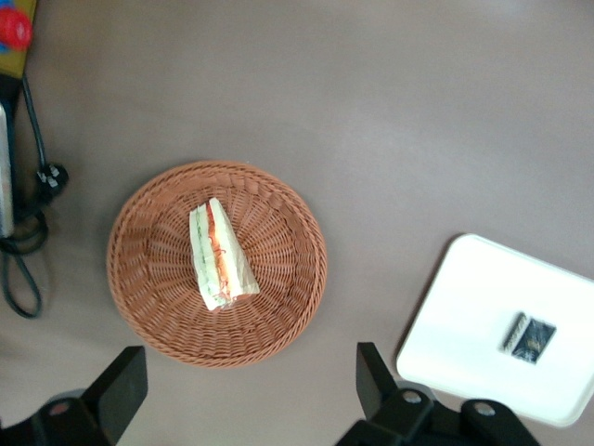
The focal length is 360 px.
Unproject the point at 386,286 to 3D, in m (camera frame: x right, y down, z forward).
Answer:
(0.139, 0.094, 0.575)

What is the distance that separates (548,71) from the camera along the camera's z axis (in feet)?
1.73

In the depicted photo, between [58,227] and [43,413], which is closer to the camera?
[43,413]

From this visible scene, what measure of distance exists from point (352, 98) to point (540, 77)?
28.5 centimetres

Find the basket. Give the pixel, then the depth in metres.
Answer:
[149, 269], 0.521 metres

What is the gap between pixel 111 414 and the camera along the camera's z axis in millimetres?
113

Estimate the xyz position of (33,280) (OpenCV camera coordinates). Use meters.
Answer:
(-0.387, 0.076, 0.521)

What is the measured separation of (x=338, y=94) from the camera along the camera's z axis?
507 millimetres

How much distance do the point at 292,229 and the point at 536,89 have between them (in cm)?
41.8

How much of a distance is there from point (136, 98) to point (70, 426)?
1.585 ft

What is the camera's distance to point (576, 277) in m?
0.60

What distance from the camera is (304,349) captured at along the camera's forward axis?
586 millimetres

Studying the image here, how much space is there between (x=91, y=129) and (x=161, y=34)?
0.518 feet

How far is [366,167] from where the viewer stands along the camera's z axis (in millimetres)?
532

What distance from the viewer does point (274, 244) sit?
1.728 ft

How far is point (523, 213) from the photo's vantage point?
57.0cm

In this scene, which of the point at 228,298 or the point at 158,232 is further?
the point at 158,232

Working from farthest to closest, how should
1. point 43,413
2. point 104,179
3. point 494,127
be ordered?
1. point 494,127
2. point 104,179
3. point 43,413

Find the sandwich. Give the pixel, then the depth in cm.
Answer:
(223, 255), 46.6 cm
